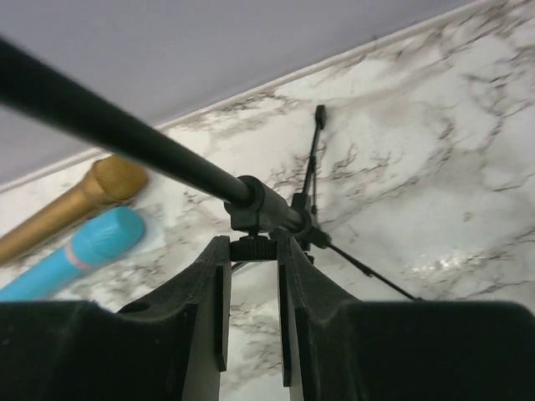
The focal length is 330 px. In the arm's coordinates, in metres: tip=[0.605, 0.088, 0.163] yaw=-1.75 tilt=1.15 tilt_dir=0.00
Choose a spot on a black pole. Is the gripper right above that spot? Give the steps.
Black pole: at (34, 89)
Spot straight below the gripper: (256, 245)
Offset right in the image ≈ 0.008 m (measured in the arm's xy plane; from this camera angle, the point appears left of the landing spot)
Offset up in the image ≈ 0.014 m
Image right, in the arm's axes = (cos(yaw), sin(yaw)) = (cos(-1.75), sin(-1.75)) = (-0.178, -0.984)
Image up, in the arm's axes = (-sin(yaw), cos(yaw)) = (0.984, -0.178)
Move = offset right · image right + offset up · image up = 0.008 · (-0.178, -0.984) + 0.014 · (0.984, -0.178) = (0.012, -0.010) m
Target = tip + move = (0.605, 0.088) + (0.012, -0.010) = (0.617, 0.078) m
Distance to move = √(0.012² + (-0.010)²) = 0.016 m
Lined up (within 0.02 m)? 0.016 < 0.02, so yes
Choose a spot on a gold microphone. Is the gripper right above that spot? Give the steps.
Gold microphone: at (112, 181)
Spot straight below the gripper: (256, 245)
Offset right in the image ≈ -0.189 m
Offset up in the image ≈ 0.080 m
Image right, in the arm's axes = (cos(yaw), sin(yaw)) = (cos(-1.75), sin(-1.75)) = (-0.178, -0.984)
Image up, in the arm's axes = (-sin(yaw), cos(yaw)) = (0.984, -0.178)
Move = offset right · image right + offset up · image up = -0.189 · (-0.178, -0.984) + 0.080 · (0.984, -0.178) = (0.112, 0.172) m
Target = tip + move = (0.605, 0.088) + (0.112, 0.172) = (0.717, 0.260) m
Distance to move = √(0.112² + 0.172²) = 0.205 m
Lined up (within 0.02 m)? 0.205 ≥ 0.02, so no
